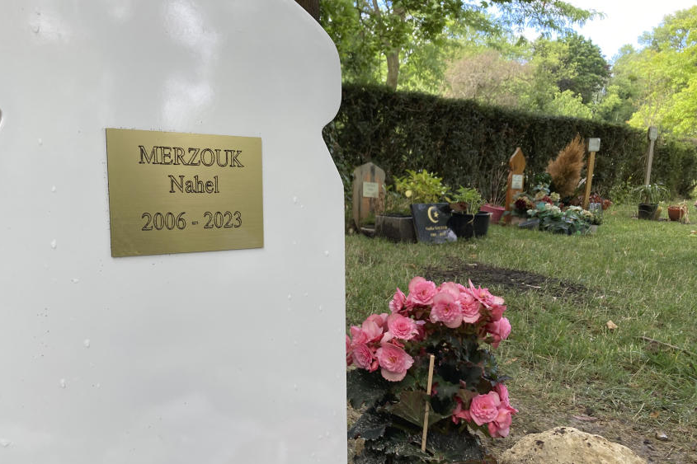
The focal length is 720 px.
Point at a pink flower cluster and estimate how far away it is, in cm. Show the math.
Location: (423, 323)
Edges: (347, 349), (502, 298)
Span in pixels = sqrt((502 - 347)**2 + (349 - 298)**2) = 163 px
True span ~ 26.1 cm
Distance from the camera = focal length * true span / span in pixels = 720 * 26.1 / 163 = 115.3 cm
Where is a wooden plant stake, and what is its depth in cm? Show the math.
Location: (427, 402)
Edges: (423, 452), (431, 353)
Span in pixels = sqrt((431 - 423)**2 + (452 - 353)**2) = 99 px
True span ~ 15.3 cm
Distance from the camera = focal length * true span / span in pixels = 720 * 15.3 / 99 = 111.3 cm
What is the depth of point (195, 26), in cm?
101.7
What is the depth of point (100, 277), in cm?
98.7
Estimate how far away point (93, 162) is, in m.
0.978
